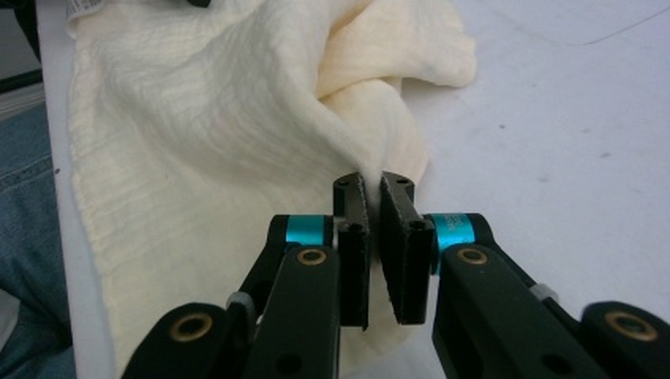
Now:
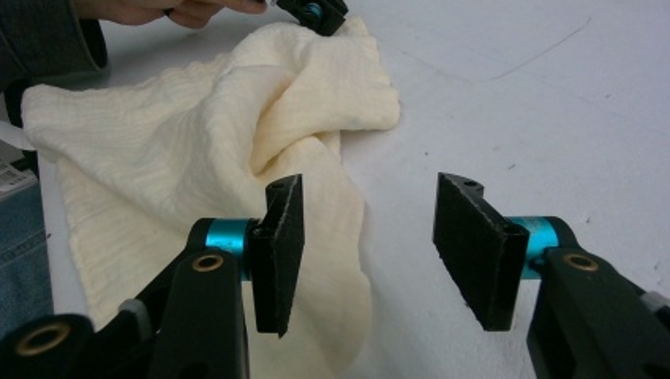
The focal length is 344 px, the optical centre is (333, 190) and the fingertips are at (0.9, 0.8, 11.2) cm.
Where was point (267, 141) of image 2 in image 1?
[328, 75]
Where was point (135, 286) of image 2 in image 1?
[145, 236]
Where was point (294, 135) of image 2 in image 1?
[362, 73]
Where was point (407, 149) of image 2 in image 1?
[479, 118]
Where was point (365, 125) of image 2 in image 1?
[440, 77]
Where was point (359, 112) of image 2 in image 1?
[438, 59]
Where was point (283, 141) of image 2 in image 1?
[347, 78]
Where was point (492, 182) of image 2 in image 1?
[579, 171]
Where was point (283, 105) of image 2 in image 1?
[354, 32]
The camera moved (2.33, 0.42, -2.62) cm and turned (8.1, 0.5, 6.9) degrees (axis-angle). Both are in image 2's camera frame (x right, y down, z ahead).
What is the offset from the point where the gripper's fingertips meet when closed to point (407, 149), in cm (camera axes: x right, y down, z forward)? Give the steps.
Match in image 1: (479, 118)
Lens distortion: small
Without the rotation = (479, 118) rotated by (-8.1, -0.5, -6.9) degrees = (466, 151)
Shift in x = 466 - 407 = 59 px
Pixels from centre = 466 - 333 = 133 px
Depth = (focal length * move right - pixels from centre * move ahead) / shift = (344 * 2.33 - 133 * (-2.62)) / 59 = (801.52 - (-348.46)) / 59 = 1149.98 / 59 = 19.5 cm
Right of the camera = (x - centre x) * depth / focal length = (407 - 333) * 19.5 / 344 = 4.2 cm
Down from the camera = (y - centre y) * depth / focal length = (149 - 190) * 19.5 / 344 = -2.3 cm
Offset = (right, down, depth) - fingertips = (4.2, -2.3, 19.5) - (0.9, 0.8, 11.2) = (3.3, -3.1, 8.3) cm
Would the fingertips close on that exact spot? no
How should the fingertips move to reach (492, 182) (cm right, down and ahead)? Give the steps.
Match in image 1: (579, 171)
Lens distortion: small
Without the rotation = (579, 171) rotated by (-8.1, -0.5, -6.9) degrees = (572, 191)
Shift in x = 572 - 492 = 80 px
Pixels from centre = 572 - 333 = 239 px
Depth = (focal length * move right - pixels from centre * move ahead) / shift = (344 * 2.33 - 239 * (-2.62)) / 80 = (801.52 - (-626.18)) / 80 = 1427.7 / 80 = 17.8 cm
Right of the camera = (x - centre x) * depth / focal length = (492 - 333) * 17.8 / 344 = 8.2 cm
Down from the camera = (y - centre y) * depth / focal length = (182 - 190) * 17.8 / 344 = -0.4 cm
Offset = (right, down, depth) - fingertips = (8.2, -0.4, 17.8) - (0.9, 0.8, 11.2) = (7.3, -1.2, 6.6) cm
Would the fingertips close on that exact spot? no
